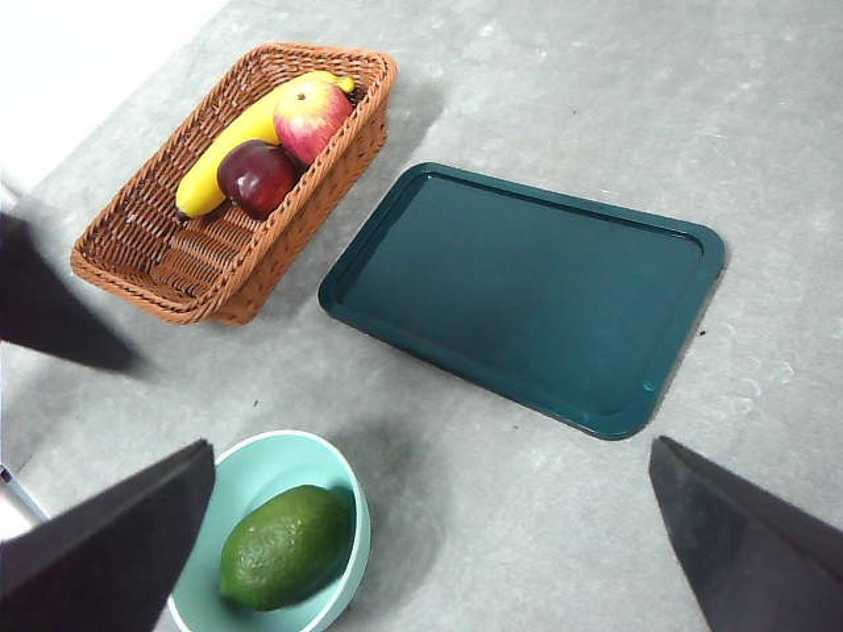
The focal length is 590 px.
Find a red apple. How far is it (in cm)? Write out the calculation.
Location: (310, 119)
Endpoints: (283, 146), (335, 83)
Span in pixels = sqrt((335 - 283)**2 + (146 - 83)**2) = 82 px
Actual span ~ 6.9 cm
Distance = focal length * actual span / span in pixels = 590 * 6.9 / 82 = 49.6 cm
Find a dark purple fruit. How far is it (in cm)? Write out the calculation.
Location: (257, 175)
Endpoints: (235, 203), (278, 148)
Span in pixels = sqrt((278 - 235)**2 + (203 - 148)**2) = 70 px
Actual span ~ 5.8 cm
Distance = focal length * actual span / span in pixels = 590 * 5.8 / 70 = 48.9 cm
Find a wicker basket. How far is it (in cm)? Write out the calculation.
Location: (199, 270)
Endpoints: (140, 307), (357, 47)
Span in pixels = sqrt((357 - 140)**2 + (307 - 47)**2) = 339 px
Actual span ~ 29.0 cm
Distance = focal length * actual span / span in pixels = 590 * 29.0 / 339 = 50.5 cm
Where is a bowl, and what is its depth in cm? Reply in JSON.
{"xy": [323, 481], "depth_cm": 37.8}
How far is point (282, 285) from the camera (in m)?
0.498
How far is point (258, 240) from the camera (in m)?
0.447
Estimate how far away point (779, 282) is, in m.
0.368
